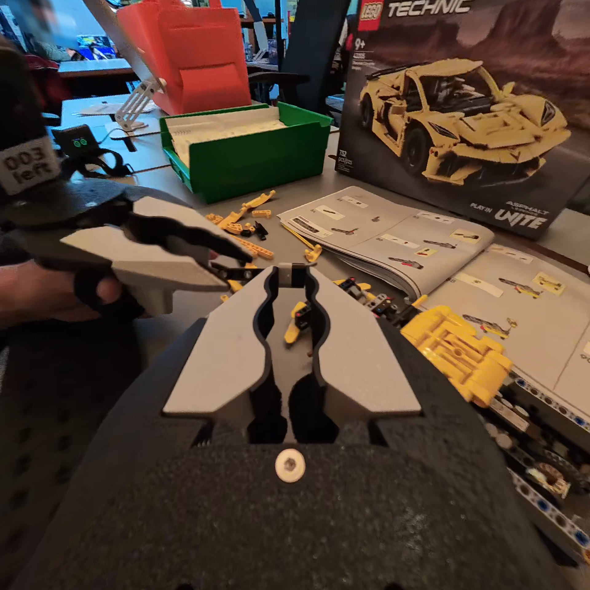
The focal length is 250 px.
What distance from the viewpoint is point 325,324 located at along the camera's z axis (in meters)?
0.093

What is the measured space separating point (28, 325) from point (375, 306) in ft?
1.120

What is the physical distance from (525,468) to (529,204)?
0.354 metres

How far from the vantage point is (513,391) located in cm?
18.2

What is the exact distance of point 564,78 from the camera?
27.6cm

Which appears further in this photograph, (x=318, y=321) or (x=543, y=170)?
(x=543, y=170)

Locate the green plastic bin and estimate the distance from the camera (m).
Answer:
(255, 159), 0.442 m

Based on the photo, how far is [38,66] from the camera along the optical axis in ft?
6.375

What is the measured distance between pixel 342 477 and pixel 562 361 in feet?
0.974

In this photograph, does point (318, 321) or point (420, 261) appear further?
point (420, 261)

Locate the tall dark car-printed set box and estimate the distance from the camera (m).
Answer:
(463, 112), 0.350 m

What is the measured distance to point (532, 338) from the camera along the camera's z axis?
0.796 ft

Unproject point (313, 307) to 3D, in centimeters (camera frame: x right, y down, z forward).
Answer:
(0.8, 0.5, 10.4)

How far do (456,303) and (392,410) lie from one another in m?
0.261

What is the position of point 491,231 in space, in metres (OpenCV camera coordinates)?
(0.276, -0.090, 0.348)

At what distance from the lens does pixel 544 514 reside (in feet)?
0.418

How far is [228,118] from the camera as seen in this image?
1.795 ft

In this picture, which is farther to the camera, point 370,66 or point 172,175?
point 172,175

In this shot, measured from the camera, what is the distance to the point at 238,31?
76.9 cm

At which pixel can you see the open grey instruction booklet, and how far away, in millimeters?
(399, 242), 344 millimeters
